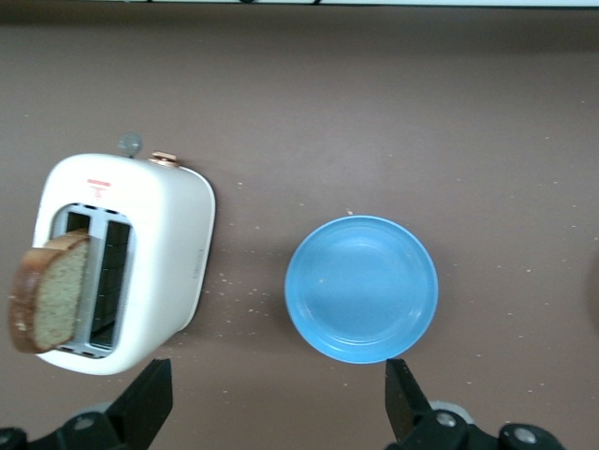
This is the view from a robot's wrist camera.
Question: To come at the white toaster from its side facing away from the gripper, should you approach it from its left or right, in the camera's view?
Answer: left

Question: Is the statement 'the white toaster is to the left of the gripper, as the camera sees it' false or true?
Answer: true

